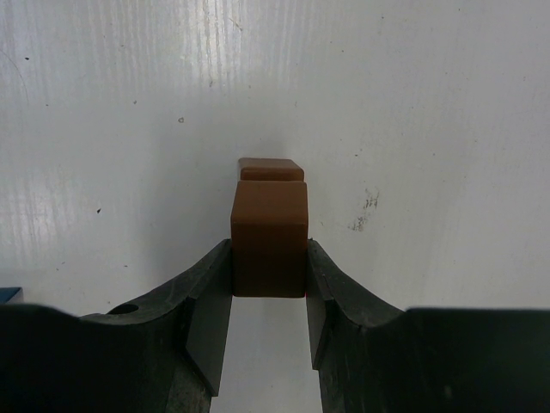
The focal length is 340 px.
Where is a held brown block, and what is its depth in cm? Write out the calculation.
Pixel: (270, 237)
Edges: (269, 181), (269, 296)
Span in pixels = 296 - 181 = 115 px
True span ≈ 4.7 cm
Distance = focal length · true span / span in pixels = 340 · 4.7 / 115 = 13.9 cm
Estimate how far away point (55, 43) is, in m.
0.15
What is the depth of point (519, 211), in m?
0.22
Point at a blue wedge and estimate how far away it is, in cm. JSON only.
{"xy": [9, 294], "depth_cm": 17.1}
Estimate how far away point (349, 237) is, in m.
0.20
